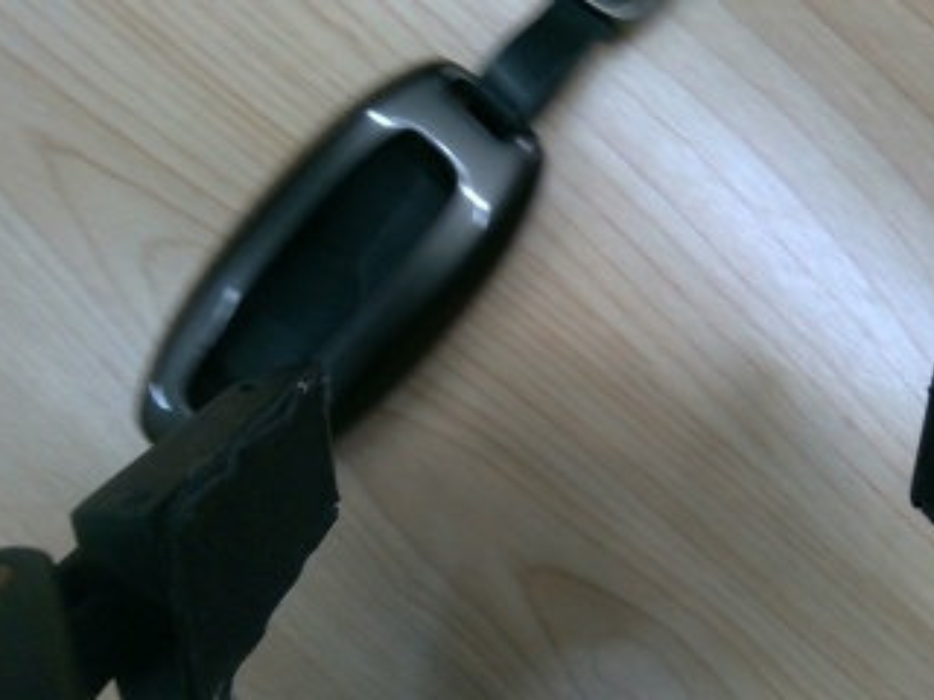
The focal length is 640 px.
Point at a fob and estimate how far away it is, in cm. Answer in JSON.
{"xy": [363, 255], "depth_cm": 11.2}
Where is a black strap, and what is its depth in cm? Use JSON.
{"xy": [529, 68], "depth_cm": 11.3}
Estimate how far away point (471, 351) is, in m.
0.128
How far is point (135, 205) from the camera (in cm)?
12.7
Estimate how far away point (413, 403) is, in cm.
12.8
